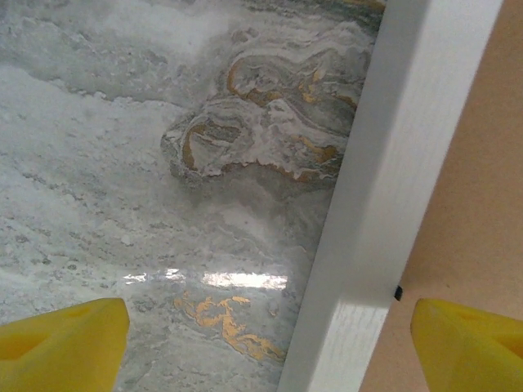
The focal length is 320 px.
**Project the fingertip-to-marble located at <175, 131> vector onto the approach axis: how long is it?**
~3.0 centimetres

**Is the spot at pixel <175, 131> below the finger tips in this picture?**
No

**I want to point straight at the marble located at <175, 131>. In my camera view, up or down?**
Up

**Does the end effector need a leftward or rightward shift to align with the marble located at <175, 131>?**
Left

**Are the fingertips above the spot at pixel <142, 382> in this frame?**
Yes

